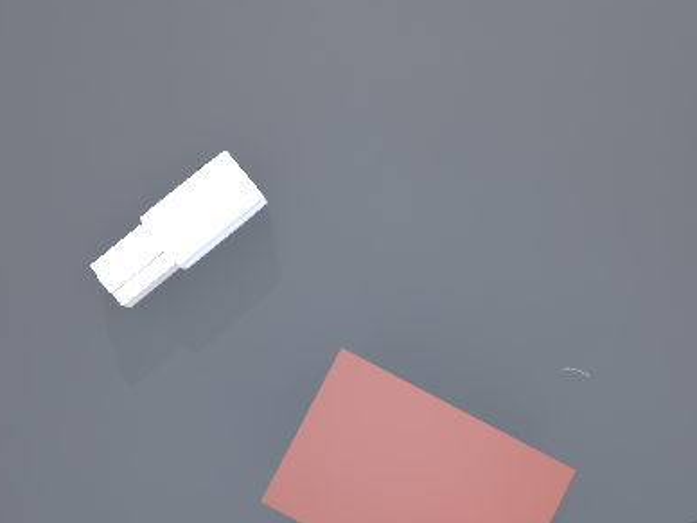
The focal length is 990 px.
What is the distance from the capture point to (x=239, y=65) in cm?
23.7

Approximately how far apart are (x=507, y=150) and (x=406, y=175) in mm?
24

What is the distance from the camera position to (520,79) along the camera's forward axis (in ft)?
0.767

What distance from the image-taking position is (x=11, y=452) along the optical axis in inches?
8.93

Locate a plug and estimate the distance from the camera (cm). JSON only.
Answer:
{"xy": [180, 229], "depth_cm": 22.0}

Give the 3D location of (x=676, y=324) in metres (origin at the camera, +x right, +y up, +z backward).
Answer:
(0.075, -0.014, -0.225)

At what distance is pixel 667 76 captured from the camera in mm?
233

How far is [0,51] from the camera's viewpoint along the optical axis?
23.9 cm

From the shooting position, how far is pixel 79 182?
234mm

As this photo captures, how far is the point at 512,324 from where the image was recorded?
0.743 feet

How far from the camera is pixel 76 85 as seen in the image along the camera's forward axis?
0.237 meters

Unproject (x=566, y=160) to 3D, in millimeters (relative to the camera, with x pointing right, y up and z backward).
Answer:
(51, 24, -231)

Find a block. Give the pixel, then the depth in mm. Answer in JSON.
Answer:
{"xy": [417, 484], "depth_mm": 181}

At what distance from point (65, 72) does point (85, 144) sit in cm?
1.8
